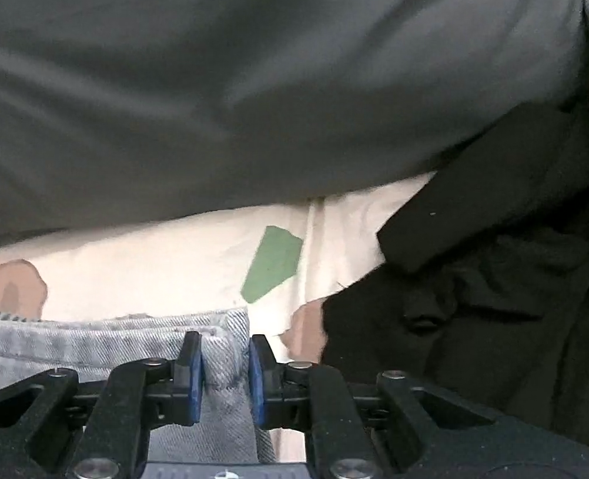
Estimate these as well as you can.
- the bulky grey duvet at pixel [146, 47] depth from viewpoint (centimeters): 20.0
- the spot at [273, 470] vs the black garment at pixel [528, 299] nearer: spot at [273, 470]
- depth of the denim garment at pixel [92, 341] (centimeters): 15.6
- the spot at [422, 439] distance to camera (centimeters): 6.6
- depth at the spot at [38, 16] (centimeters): 17.6
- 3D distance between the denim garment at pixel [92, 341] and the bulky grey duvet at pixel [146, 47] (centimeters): 14.6
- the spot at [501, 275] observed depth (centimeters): 22.7
